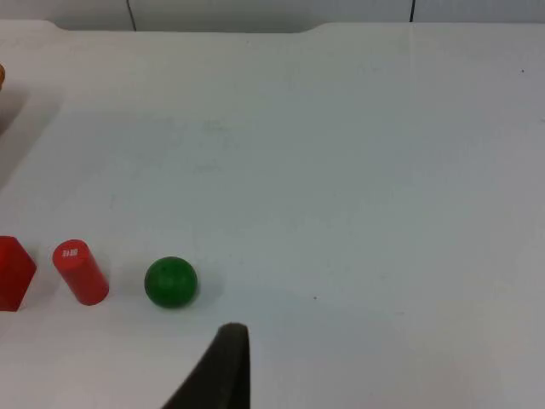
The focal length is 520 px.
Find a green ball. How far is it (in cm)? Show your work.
Location: (171, 281)
Edges: (145, 282), (197, 282)
Size in the image = 197 − 145 = 52 px
Actual size ≈ 4.2 cm
Distance from the camera = focal length × actual size ÷ size in the image = 520 × 4.2 ÷ 52 = 42.0 cm
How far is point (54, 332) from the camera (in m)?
0.437
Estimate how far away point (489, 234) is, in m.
0.474
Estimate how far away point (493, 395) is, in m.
0.381
